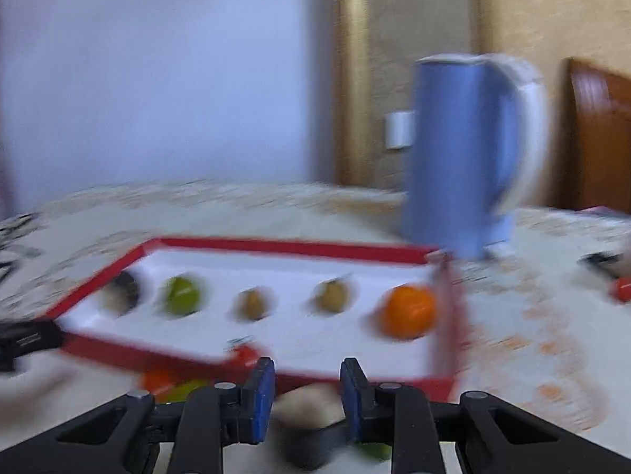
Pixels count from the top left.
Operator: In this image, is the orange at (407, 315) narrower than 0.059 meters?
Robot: Yes
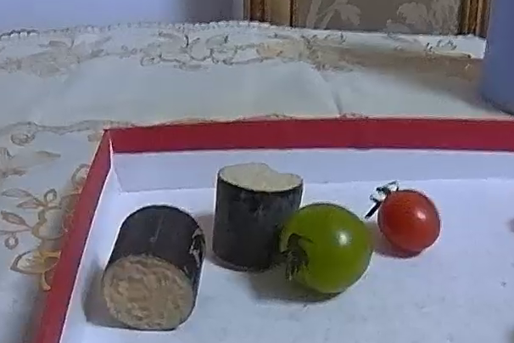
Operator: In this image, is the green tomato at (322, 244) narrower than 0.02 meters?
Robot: No
